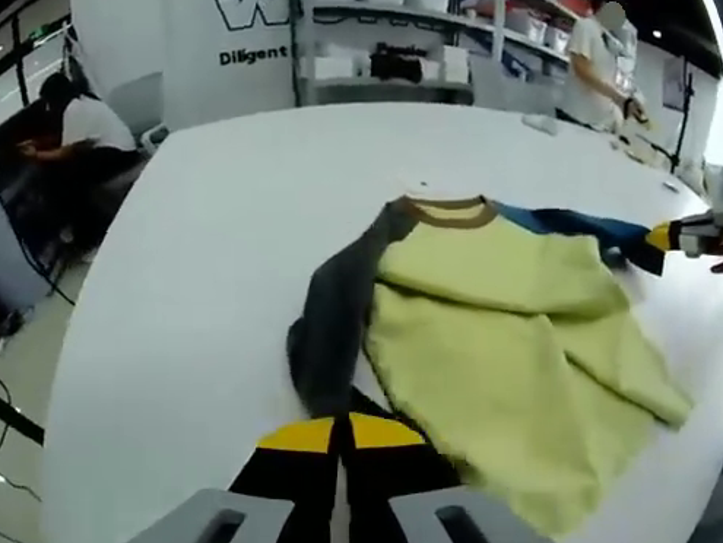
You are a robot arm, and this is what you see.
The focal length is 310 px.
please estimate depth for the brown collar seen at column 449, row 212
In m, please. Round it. The depth is 0.38m.
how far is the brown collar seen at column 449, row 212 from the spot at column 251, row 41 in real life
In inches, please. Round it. approx 93in
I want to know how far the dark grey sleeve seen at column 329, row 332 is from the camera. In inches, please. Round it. It's roughly 9in from the lens.
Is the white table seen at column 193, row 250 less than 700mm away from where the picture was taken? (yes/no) yes
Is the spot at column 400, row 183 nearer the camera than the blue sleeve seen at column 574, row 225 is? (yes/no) no
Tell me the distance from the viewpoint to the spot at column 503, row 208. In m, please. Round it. About 0.40m from the camera.
